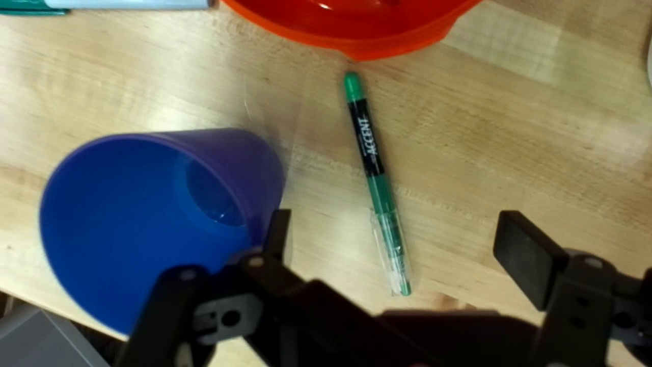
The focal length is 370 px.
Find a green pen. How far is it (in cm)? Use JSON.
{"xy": [380, 188], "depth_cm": 20.6}
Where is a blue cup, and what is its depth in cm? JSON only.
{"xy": [127, 204], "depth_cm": 18.0}
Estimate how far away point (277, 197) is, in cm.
19.3
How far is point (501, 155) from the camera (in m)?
0.205
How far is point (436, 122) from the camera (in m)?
0.204
